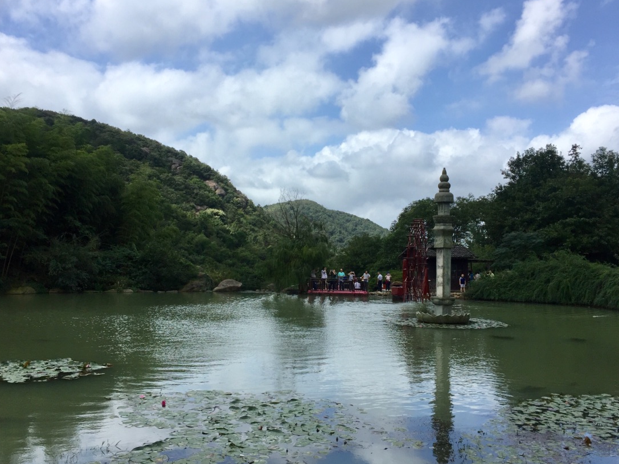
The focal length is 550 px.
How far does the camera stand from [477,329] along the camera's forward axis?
14.0 metres

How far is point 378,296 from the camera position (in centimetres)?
2809

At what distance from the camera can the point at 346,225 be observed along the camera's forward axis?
76.2 m

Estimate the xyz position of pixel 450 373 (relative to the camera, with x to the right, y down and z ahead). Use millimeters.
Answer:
(2171, 2192, 8558)

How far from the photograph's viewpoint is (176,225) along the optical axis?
147 ft

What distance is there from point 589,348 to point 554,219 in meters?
20.6

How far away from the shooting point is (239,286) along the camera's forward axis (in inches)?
1288

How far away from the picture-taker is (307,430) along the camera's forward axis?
5.46 m

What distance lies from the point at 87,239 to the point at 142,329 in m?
19.7

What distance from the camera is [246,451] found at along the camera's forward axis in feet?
15.8

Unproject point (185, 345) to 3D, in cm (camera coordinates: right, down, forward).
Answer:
(-252, 230, 1115)

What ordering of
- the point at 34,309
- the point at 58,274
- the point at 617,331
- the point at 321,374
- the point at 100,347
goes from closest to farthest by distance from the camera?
the point at 321,374 → the point at 100,347 → the point at 617,331 → the point at 34,309 → the point at 58,274

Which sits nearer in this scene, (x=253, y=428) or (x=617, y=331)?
(x=253, y=428)

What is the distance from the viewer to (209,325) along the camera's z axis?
48.8 feet

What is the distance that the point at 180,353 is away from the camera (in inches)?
400

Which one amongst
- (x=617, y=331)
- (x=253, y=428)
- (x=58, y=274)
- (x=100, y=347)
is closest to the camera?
(x=253, y=428)

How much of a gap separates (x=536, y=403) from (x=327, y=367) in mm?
3330

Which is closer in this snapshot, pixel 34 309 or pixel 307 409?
pixel 307 409

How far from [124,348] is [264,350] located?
2.71m

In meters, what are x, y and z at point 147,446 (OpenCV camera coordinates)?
(-1.45, 1.92, 4.90)

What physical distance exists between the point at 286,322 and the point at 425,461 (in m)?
11.1

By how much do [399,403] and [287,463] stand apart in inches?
94.4

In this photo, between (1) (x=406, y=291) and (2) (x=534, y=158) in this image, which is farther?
(2) (x=534, y=158)
